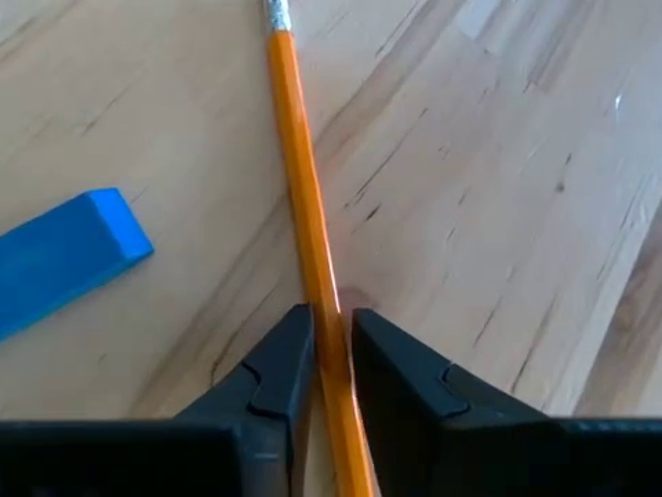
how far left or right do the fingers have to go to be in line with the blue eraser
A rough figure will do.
Roughly 7 cm left for the blue eraser.
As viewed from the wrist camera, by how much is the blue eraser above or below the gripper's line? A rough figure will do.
A correction of 2 cm up.
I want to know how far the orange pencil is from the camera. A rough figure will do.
Maybe 10 cm.
